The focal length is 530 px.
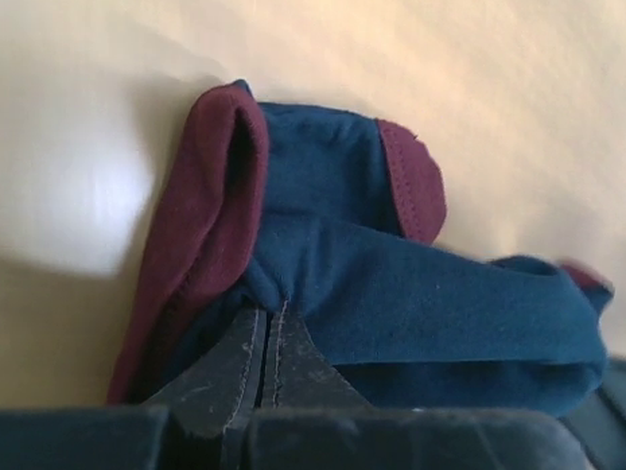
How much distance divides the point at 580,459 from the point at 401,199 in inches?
5.49

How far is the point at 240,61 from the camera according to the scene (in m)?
0.141

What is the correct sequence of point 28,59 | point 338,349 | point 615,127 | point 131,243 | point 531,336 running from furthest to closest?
point 615,127, point 531,336, point 338,349, point 131,243, point 28,59

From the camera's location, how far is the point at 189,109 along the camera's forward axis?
0.134 metres

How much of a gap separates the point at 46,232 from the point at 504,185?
18.8cm

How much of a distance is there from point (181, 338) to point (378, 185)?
0.078 metres

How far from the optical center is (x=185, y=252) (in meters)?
0.127

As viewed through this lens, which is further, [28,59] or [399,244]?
[399,244]

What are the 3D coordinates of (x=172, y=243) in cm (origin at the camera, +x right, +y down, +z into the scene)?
(-3.4, 0.2, 12.8)

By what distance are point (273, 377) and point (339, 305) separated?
2.51 inches

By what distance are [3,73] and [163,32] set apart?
0.038 m

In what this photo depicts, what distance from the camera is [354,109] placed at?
17.1 centimetres

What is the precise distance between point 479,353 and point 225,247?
9.0 centimetres

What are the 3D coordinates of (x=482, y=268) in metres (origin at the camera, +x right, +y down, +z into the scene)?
(0.055, 0.011, 0.172)

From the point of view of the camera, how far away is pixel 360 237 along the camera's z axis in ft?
0.512

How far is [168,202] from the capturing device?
13.0cm

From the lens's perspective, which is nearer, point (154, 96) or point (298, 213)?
point (154, 96)

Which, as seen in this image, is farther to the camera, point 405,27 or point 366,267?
point 405,27

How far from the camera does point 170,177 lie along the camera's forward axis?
13.2 centimetres

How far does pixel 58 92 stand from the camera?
0.373ft

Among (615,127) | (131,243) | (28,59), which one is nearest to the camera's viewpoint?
(28,59)

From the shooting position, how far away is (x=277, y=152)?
15.0 centimetres

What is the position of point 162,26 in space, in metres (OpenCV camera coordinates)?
(-0.036, -0.050, 0.126)
